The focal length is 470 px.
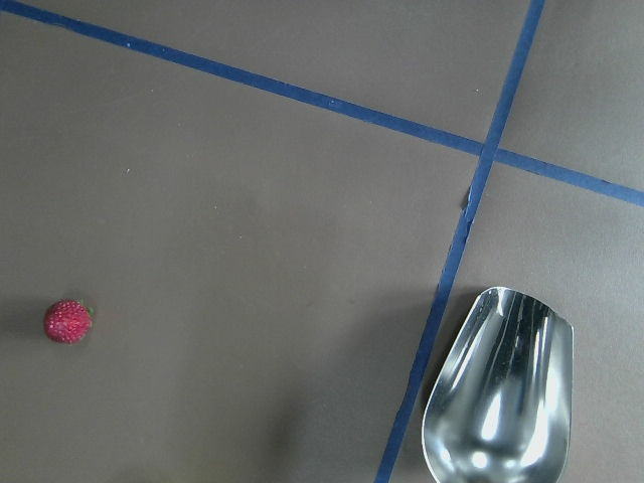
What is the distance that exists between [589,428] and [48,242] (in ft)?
1.415

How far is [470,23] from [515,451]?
1.015ft

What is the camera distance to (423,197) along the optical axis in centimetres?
34.7

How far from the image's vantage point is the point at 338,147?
1.148 feet

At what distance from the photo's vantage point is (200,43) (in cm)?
35.5

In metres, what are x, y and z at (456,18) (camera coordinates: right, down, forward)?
(0.099, -0.165, 0.347)

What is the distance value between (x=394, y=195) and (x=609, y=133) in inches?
6.45

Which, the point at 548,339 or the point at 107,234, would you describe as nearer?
the point at 548,339

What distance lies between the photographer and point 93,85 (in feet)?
1.174

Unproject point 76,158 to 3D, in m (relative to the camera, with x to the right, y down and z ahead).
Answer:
(-0.190, -0.063, 0.358)

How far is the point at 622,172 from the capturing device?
342 millimetres

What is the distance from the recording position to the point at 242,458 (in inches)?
13.84

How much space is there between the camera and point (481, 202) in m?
0.346

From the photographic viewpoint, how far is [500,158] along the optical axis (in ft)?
1.132

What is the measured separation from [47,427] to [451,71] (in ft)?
1.343

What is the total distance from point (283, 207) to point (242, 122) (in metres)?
0.072

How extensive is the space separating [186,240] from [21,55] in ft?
0.639

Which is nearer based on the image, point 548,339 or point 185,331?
point 548,339

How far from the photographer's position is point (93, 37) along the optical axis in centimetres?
35.8

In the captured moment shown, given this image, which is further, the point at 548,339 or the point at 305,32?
the point at 305,32

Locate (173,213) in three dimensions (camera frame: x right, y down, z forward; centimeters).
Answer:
(-11.4, -2.0, 35.5)
